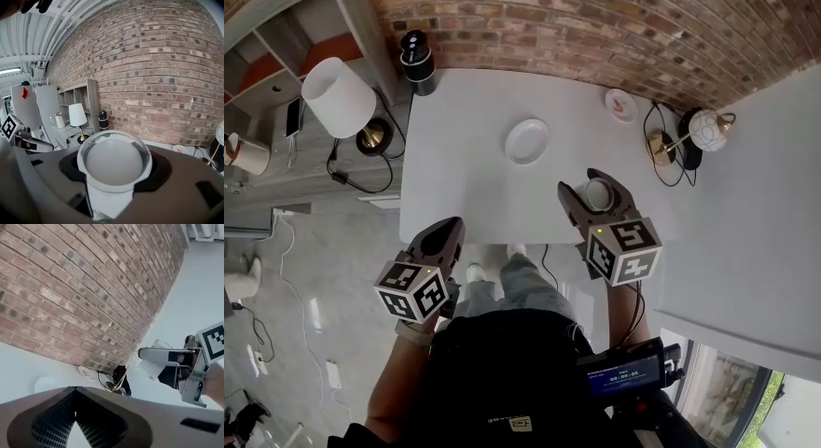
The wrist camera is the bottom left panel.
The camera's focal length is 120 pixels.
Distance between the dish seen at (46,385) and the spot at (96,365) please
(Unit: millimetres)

Around 582 mm.

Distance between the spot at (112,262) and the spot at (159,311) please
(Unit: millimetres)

Around 810 mm.

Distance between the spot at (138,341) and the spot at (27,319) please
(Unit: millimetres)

Around 1040 mm.

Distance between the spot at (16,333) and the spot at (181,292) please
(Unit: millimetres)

Around 1533 mm.

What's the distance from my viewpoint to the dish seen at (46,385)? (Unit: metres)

The depth is 0.440 m.

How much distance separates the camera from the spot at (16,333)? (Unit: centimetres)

Looks like 47.2 cm.

